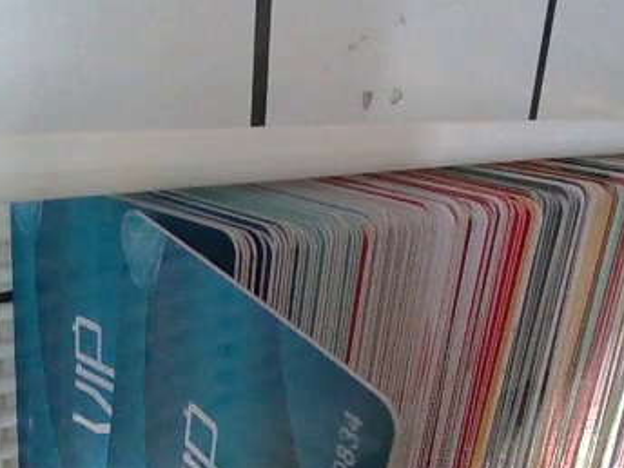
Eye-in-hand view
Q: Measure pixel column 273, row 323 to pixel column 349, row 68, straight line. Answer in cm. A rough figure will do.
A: Best guess: 11 centimetres.
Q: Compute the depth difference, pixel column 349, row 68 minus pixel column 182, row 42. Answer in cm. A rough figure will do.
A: by 3 centimetres
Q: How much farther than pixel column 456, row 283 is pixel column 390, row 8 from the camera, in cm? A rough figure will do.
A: By about 5 centimetres.
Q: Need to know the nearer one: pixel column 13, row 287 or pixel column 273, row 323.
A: Pixel column 273, row 323 is in front.
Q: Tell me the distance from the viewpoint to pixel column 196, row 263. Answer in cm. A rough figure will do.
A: 9 centimetres from the camera.
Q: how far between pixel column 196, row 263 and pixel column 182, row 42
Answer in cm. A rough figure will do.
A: Roughly 7 centimetres in a straight line.
